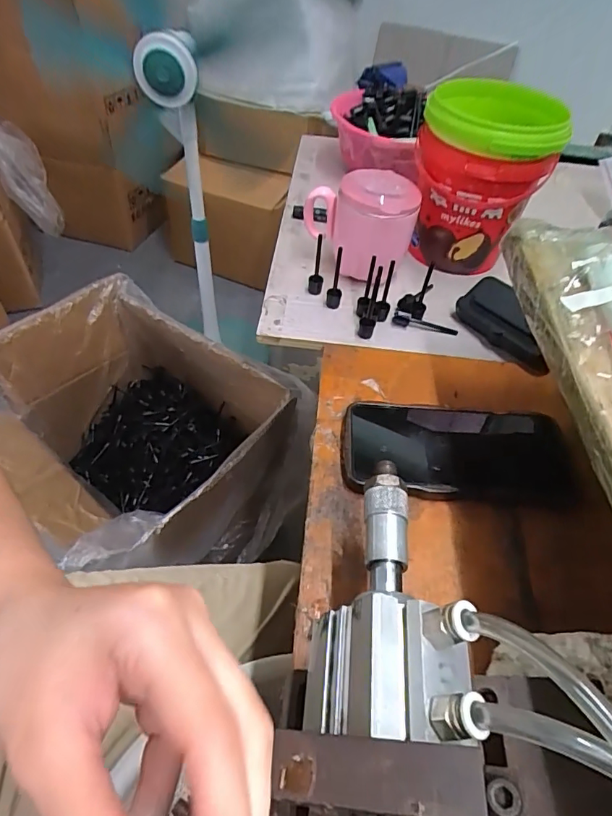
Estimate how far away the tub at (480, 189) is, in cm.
50.2
